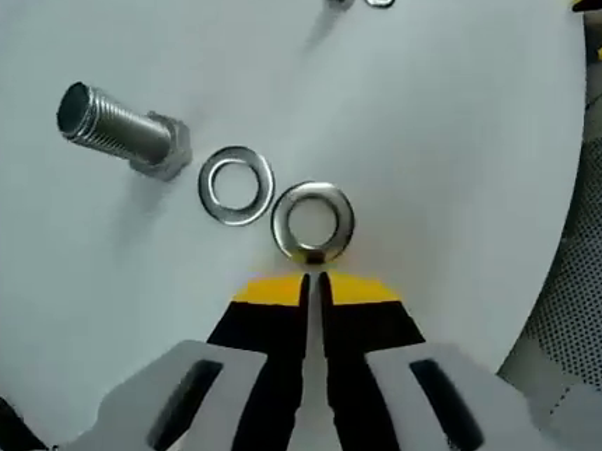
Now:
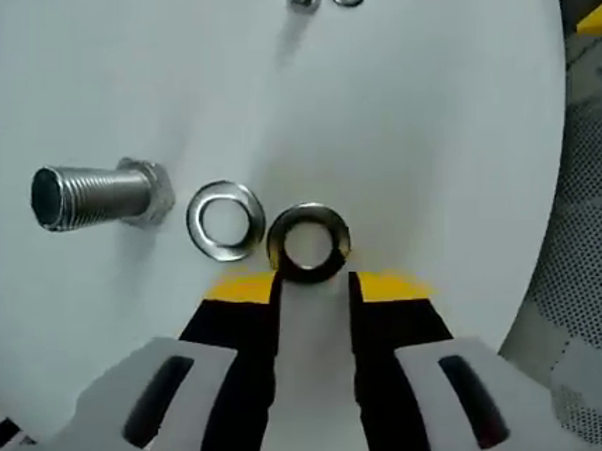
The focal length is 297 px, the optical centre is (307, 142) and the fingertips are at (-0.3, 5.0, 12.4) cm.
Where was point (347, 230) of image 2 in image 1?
[352, 215]
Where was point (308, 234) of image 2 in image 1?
[314, 213]
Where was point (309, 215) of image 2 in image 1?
[318, 194]
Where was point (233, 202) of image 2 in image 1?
[246, 168]
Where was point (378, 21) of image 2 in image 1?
[407, 25]
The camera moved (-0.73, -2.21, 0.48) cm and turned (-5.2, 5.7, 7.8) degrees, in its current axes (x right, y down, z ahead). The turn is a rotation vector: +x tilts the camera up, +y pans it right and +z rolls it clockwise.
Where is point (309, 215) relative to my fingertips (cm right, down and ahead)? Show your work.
In image 1: (318, 194)
Lens distortion: small
With the camera's turn undone = (318, 194) rotated by (5.2, -5.7, -7.8) degrees = (294, 167)
Parallax in y = 167 - 215 = -48 px
Pixels from centre = 167 - 142 = 25 px
Depth = (focal length · move down - pixels from centre · move ahead) / parallax = (297 · (-2.21) - 25 · 0.48) / (-48) = (-656.37 - 12) / (-48) = -668.37 / (-48) = 13.9 cm
Right of the camera = (x - centre x) · depth / focal length = (309 - 307) · 13.9 / 297 = 0.1 cm
Down from the camera = (y - centre y) · depth / focal length = (215 - 142) · 13.9 / 297 = 3.4 cm
From the fingertips = (right, down, depth) - fingertips = (0.1, 3.4, 13.9) - (-0.3, 5.0, 12.4) = (0.4, -1.6, 1.5) cm
If I closed now, would that point be between the fingertips? maybe
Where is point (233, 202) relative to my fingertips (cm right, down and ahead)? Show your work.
In image 1: (246, 168)
Lens distortion: small
With the camera's turn undone = (246, 168) rotated by (5.2, -5.7, -7.8) degrees = (217, 152)
Parallax in y = 152 - 202 = -50 px
Pixels from centre = 152 - 142 = 10 px
Depth = (focal length · move down - pixels from centre · move ahead) / parallax = (297 · (-2.21) - 10 · 0.48) / (-50) = (-656.37 - 4.8) / (-50) = -661.17 / (-50) = 13.2 cm
Right of the camera ≈ -3.4 cm
Down from the camera ≈ 2.8 cm
From the fingertips = (right, down, depth) - fingertips = (-3.4, 2.8, 13.2) - (-0.3, 5.0, 12.4) = (-3.1, -2.2, 0.8) cm
If I closed now, would that point be between the fingertips? no
